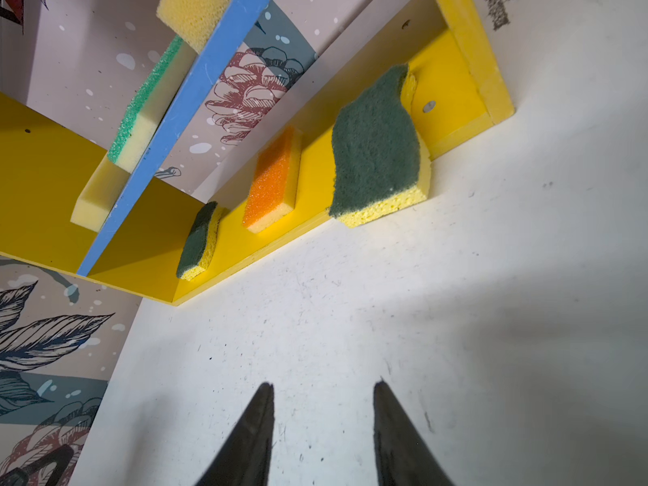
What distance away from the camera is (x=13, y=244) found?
34.5 cm

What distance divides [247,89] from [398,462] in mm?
617

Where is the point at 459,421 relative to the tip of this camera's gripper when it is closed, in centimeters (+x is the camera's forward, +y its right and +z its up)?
(2.8, 6.2, -2.5)

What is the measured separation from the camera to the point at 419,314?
0.16 meters

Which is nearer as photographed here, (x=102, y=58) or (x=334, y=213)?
(x=334, y=213)

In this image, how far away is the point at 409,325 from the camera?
6.22 inches

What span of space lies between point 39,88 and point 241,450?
2.816 ft

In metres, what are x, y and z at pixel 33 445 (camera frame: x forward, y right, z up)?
(0.550, -0.579, -0.377)

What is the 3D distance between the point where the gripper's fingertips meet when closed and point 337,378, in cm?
9.1

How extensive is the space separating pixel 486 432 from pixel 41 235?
1.699 ft

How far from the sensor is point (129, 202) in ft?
0.71

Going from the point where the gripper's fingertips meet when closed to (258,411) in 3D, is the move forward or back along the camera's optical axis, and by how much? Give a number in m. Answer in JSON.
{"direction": "back", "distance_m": 0.017}

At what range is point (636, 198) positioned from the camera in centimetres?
11.0

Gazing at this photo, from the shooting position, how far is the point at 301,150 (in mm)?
322

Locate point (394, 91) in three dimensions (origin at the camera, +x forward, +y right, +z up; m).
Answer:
(0.198, 0.051, 0.103)

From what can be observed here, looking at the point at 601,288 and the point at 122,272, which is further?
the point at 122,272

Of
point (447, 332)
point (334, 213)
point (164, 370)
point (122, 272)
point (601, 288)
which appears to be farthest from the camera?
point (122, 272)

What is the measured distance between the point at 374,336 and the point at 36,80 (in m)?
0.83

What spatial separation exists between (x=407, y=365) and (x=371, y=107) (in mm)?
173

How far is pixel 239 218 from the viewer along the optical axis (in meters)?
0.38

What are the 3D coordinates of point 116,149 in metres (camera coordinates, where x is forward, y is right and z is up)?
(0.229, -0.175, 0.074)

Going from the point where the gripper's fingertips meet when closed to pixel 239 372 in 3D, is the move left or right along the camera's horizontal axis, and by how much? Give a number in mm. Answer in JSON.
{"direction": "left", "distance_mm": 78}

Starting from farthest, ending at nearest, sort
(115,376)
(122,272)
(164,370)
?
(115,376)
(122,272)
(164,370)

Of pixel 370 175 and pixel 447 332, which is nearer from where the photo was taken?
pixel 447 332

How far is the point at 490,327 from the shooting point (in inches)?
5.07

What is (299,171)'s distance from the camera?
30.5 centimetres

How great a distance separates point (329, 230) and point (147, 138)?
16.3 centimetres
